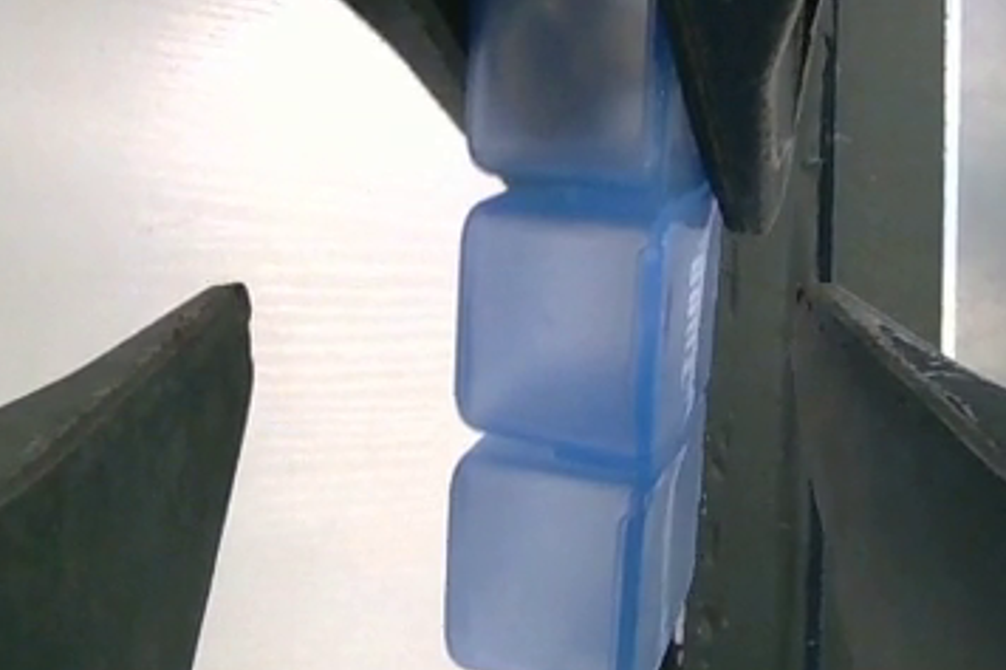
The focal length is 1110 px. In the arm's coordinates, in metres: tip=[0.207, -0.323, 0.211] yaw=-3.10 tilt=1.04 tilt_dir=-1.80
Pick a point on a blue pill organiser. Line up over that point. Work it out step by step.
Blue pill organiser: at (592, 261)
Spot straight below the gripper: (521, 309)
Error right in the image ≈ -0.008 m, ignoring height (the point only appears right of the landing spot because of the viewpoint)
Error up in the image ≈ 0.005 m
Image right, in the arm's axes = (cos(yaw), sin(yaw)) = (cos(-3.10), sin(-3.10)) = (-0.999, -0.042)
Image up, in the arm's axes = (-sin(yaw), cos(yaw)) = (0.042, -0.999)
Move = error right × image right + error up × image up = -0.008 × (-0.999, -0.042) + 0.005 × (0.042, -0.999) = (0.008, -0.005) m
Goal = tip + move = (0.207, -0.323) + (0.008, -0.005) = (0.215, -0.328) m
Distance to move = √(0.008² + (-0.005)²) = 0.009 m
Already lined up (within 0.02 m)? 0.009 < 0.02, so yes
